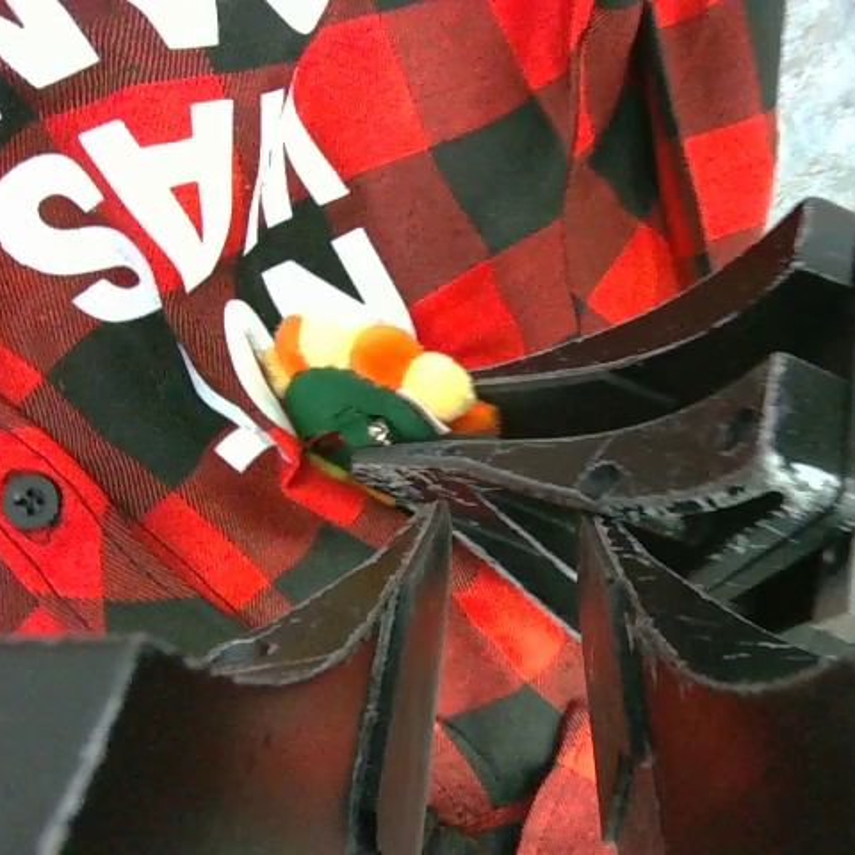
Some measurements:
sideways offset of the black button @ <32, 499> from fingertips (metres; use signs: + is right) = -0.108
gripper advance to level with the garment @ <499, 177> (metres) = 0.112
left/right shift for the garment @ <499, 177> (metres; positive means right) = -0.004
